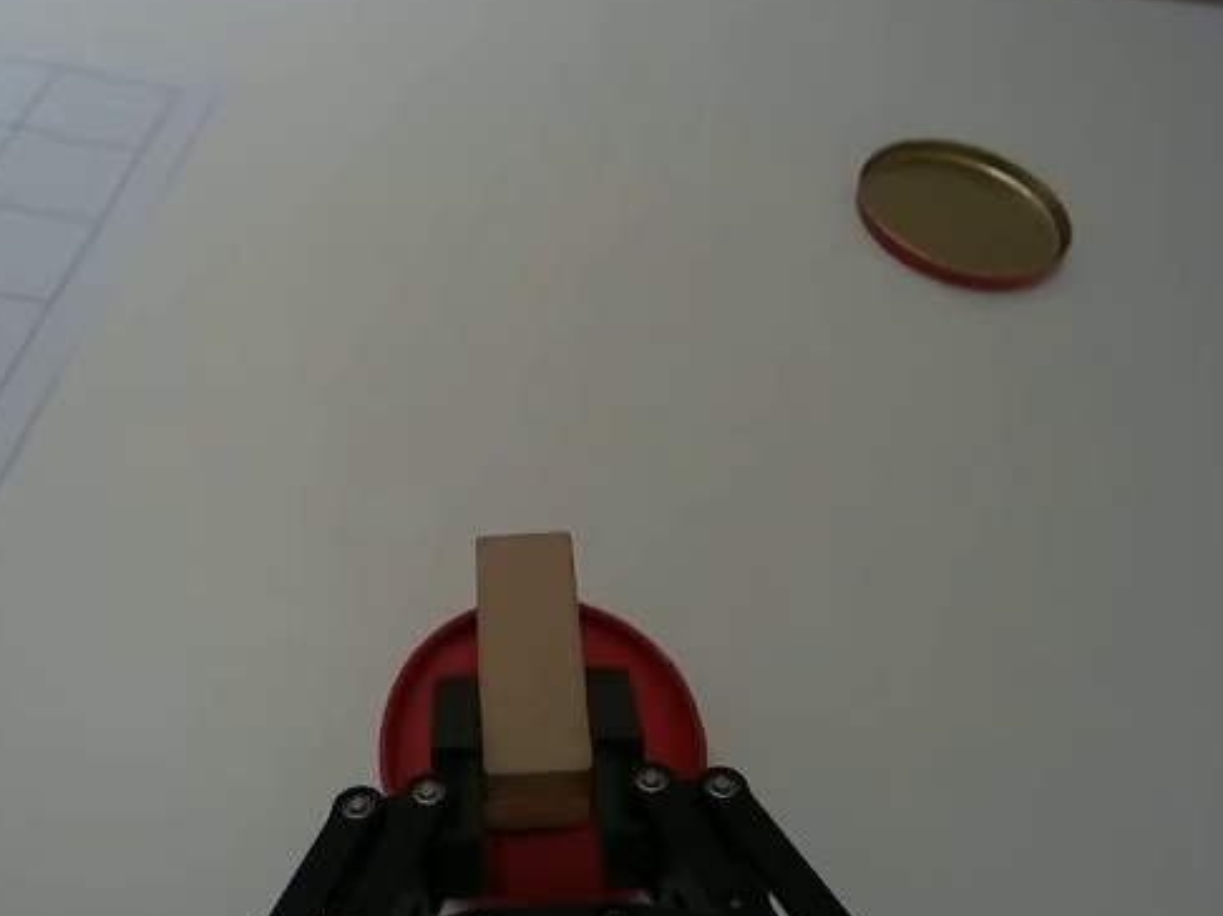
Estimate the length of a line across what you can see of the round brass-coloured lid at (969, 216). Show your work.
Physical span ~ 6.4 cm
Endpoints: (859, 180), (1066, 249)
Apparent span = sqrt((1066 - 859)**2 + (249 - 180)**2) = 218 px
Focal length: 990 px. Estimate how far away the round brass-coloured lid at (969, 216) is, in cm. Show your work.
Depth = focal length * physical span / apparent span = 990 * 6.4 / 218 = 29.1 cm
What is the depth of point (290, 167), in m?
0.295
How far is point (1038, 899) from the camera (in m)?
0.194
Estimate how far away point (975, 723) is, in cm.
21.4
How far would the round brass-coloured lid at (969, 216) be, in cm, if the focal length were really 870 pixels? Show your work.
Depth = focal length * physical span / apparent span = 870 * 6.4 / 218 = 25.5 cm
